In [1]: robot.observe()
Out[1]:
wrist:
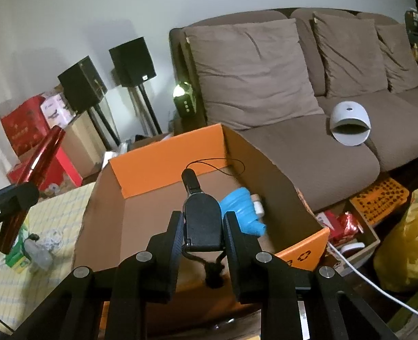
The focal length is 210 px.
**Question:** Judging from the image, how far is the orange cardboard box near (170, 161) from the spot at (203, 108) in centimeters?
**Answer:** 53.4cm

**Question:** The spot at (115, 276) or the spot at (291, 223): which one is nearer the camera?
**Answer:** the spot at (115, 276)

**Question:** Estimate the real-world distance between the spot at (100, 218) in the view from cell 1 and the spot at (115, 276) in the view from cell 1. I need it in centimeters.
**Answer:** 24.4cm

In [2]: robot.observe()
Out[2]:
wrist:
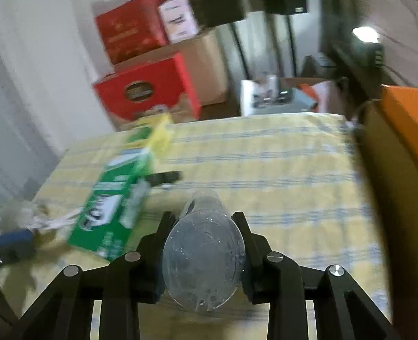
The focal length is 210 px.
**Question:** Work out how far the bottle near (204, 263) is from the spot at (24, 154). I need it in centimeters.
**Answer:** 60.6cm

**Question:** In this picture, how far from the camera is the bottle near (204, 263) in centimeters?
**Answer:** 8.4cm

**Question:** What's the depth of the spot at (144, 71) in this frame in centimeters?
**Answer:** 58.0cm

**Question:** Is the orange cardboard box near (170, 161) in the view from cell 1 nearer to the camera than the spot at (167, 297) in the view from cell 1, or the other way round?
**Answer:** the spot at (167, 297) in the view from cell 1

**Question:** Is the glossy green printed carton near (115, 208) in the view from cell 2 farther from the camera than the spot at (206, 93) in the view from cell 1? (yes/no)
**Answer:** no

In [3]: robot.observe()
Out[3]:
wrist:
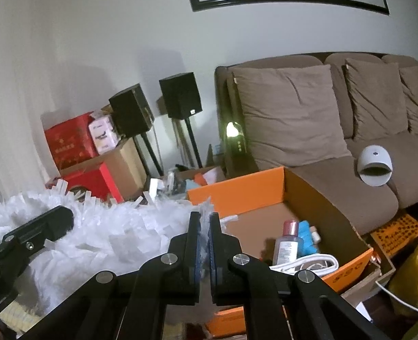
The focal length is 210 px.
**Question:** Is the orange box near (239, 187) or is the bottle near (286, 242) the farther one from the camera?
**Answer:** the orange box

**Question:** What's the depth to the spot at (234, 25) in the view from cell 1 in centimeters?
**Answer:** 79.9cm

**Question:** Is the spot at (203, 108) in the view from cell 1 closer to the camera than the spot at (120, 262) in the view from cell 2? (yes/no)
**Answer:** no

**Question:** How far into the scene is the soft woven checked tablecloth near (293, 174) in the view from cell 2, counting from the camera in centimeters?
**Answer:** 21.8cm

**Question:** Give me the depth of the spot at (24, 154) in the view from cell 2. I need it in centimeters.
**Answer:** 41.0cm

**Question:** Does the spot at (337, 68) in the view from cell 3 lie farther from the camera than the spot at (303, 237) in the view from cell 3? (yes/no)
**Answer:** yes

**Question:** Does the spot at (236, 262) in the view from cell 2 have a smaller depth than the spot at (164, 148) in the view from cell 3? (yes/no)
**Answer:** yes

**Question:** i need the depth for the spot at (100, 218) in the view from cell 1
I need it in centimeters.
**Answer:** 27.3cm

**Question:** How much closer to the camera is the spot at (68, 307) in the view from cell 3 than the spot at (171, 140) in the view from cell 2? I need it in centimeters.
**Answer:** 28.1cm

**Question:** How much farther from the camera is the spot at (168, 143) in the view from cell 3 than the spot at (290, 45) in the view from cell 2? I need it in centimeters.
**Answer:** 54.6cm

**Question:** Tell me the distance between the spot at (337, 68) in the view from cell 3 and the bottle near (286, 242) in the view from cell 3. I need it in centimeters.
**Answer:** 112.2cm

